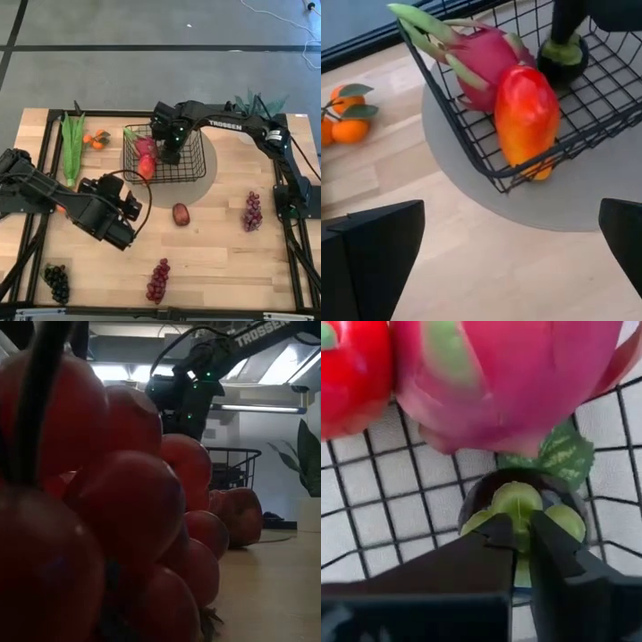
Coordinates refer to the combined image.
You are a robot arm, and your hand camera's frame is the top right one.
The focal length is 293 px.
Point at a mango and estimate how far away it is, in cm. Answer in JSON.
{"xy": [527, 112], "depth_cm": 26.3}
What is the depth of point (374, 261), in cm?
7.3
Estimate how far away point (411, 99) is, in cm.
41.2
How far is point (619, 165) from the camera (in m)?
0.327
